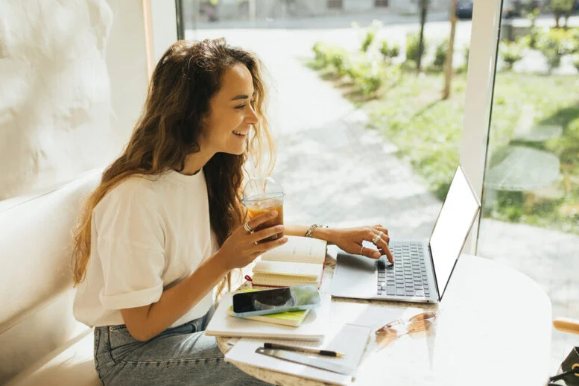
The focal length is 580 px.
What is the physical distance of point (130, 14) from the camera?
2.23 m

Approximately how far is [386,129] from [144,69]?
1.00 meters

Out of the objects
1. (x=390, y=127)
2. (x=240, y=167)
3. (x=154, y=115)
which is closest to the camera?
(x=154, y=115)

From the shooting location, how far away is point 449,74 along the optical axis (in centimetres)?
219

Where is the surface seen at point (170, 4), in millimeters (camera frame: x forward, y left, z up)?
(2475, 505, 797)

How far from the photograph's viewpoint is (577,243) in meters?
2.07

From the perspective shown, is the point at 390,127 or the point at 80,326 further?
the point at 390,127

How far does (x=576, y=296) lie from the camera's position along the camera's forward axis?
212 centimetres

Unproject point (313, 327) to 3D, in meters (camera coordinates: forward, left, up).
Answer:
(1.25, -0.05, -0.29)

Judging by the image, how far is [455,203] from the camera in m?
1.64

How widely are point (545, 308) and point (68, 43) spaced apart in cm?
156

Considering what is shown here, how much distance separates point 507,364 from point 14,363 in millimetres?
1278

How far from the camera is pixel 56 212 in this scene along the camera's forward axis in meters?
1.64

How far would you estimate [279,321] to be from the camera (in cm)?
127

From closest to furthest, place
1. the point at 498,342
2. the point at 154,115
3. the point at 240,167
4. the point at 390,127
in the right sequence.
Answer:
1. the point at 498,342
2. the point at 154,115
3. the point at 240,167
4. the point at 390,127

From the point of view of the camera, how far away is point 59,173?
180cm

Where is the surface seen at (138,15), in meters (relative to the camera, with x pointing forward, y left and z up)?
(2.27, 0.59, 0.69)

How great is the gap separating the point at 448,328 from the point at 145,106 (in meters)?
0.98

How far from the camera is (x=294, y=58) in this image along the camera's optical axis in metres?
2.48

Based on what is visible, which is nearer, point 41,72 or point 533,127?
point 41,72

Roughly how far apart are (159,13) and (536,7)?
145 cm

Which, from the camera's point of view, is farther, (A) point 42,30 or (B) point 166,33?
(B) point 166,33

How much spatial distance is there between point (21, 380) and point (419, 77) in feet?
5.54
